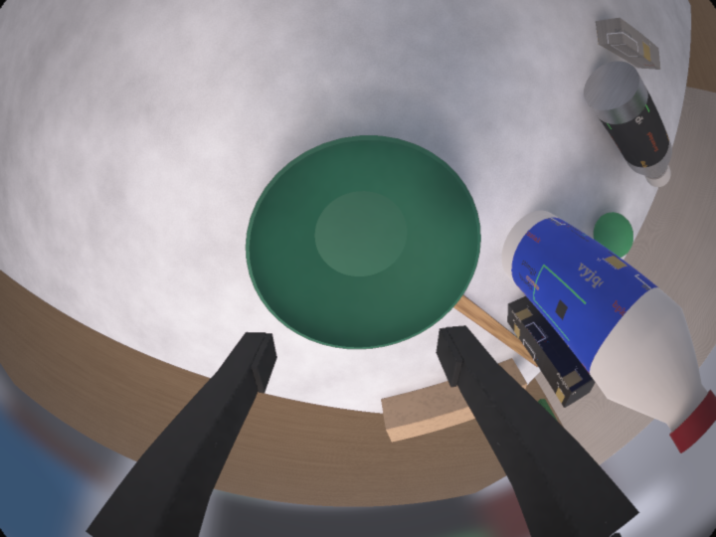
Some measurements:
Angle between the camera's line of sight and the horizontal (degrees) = 60
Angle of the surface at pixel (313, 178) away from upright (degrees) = 46
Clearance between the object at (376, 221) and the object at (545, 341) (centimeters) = 8.4
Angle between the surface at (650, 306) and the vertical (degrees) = 0
